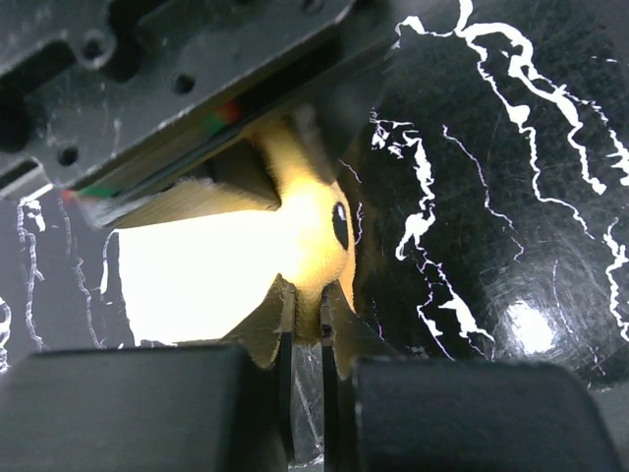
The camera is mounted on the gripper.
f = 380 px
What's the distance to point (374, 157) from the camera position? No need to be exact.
7 inches
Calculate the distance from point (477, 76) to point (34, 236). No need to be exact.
11 inches
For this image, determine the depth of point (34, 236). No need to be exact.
10 inches
